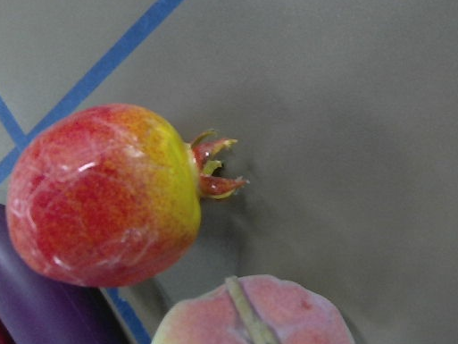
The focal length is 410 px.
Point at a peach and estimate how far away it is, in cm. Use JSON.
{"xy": [273, 321], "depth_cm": 15.3}
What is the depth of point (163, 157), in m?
0.155
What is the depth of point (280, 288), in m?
0.167
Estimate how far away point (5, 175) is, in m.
0.252
